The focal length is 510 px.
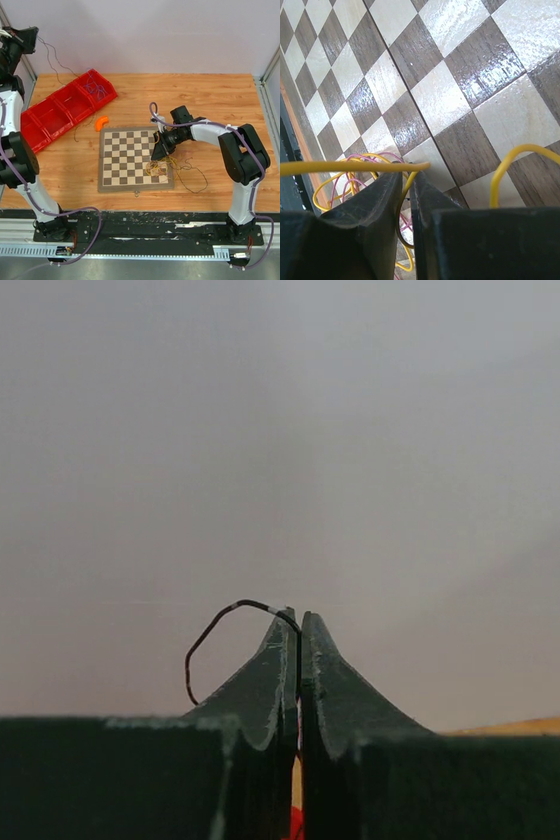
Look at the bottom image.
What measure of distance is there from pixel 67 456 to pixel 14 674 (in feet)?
0.639

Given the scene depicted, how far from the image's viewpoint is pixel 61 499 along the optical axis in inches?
13.15

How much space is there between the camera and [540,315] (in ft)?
1.179

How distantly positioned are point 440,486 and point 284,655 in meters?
0.359

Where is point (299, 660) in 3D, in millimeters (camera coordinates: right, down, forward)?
(4, 21, 106)

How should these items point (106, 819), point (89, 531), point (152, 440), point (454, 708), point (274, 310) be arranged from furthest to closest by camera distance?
point (454, 708)
point (89, 531)
point (152, 440)
point (274, 310)
point (106, 819)

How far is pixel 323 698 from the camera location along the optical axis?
85 mm

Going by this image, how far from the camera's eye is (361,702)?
8.3 centimetres

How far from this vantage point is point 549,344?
1.237ft

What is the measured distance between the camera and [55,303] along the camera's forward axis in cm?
26.8

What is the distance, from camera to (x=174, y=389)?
314 mm

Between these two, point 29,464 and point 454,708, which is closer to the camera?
point 29,464

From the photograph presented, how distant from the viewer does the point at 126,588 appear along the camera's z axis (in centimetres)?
39.3

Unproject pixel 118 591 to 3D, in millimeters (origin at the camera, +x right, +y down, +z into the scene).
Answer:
(-122, 24, 392)

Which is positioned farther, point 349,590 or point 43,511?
point 349,590

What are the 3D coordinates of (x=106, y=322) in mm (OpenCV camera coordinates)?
(-93, -128, 281)

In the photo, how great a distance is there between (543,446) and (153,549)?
344 millimetres

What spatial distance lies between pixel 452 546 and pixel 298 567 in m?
0.157

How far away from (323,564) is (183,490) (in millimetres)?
144

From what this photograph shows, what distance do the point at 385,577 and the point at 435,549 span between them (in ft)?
0.180

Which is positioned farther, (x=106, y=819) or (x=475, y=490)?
(x=475, y=490)

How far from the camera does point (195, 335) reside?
29.9cm

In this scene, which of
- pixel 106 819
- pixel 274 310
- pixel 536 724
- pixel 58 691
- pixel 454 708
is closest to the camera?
pixel 106 819
